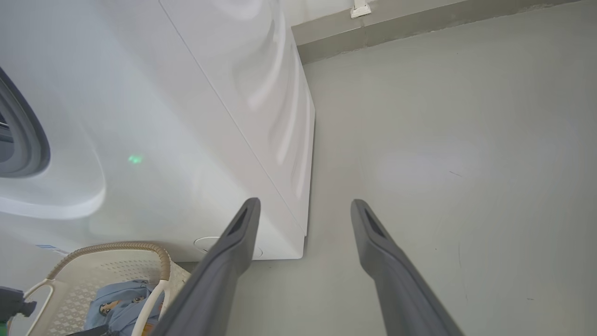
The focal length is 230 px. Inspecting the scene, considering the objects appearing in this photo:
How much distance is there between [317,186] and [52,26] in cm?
41.4

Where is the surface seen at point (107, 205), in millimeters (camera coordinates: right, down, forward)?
(-232, 45, 275)

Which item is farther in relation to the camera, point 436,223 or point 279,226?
point 436,223

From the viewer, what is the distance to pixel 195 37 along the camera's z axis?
177 mm

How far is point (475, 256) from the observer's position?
308 mm

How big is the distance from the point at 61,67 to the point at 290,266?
1.185 ft

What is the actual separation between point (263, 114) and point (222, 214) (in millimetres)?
129

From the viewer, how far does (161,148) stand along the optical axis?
186 mm

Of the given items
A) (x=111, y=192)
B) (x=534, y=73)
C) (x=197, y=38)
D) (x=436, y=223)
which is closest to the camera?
(x=197, y=38)

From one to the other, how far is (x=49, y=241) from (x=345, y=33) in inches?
36.34

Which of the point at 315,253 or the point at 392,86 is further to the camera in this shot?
the point at 392,86

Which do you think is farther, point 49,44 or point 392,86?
point 392,86

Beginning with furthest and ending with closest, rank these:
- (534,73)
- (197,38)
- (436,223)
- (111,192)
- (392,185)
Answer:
(534,73) > (392,185) > (436,223) > (111,192) > (197,38)

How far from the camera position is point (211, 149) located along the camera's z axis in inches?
7.34

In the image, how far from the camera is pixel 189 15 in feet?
0.56

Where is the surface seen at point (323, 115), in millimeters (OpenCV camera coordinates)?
(68, -143, 622)

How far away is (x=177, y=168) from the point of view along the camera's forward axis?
0.20 m

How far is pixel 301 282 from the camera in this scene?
360 mm

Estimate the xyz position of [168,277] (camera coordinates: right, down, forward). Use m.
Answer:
(-0.169, 0.142, 0.296)

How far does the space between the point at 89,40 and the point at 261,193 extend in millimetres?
183

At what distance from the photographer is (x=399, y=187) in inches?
16.30

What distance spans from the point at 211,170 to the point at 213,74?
0.08 meters

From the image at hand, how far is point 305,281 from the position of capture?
360 mm
